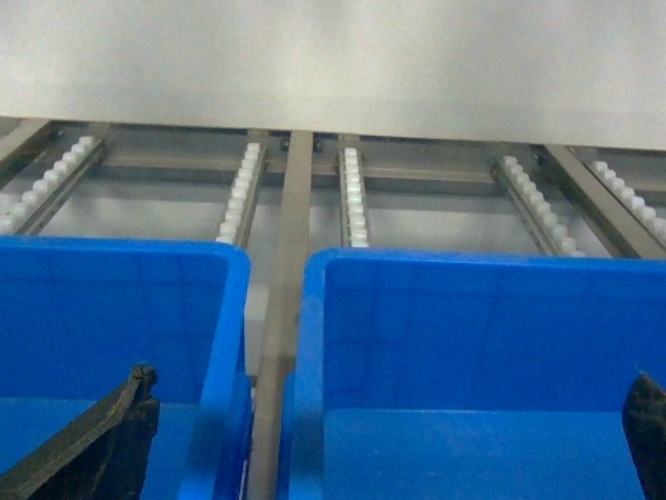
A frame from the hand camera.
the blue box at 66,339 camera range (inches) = 17.4
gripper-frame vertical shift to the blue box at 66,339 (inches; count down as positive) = 7.7
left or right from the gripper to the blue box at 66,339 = left
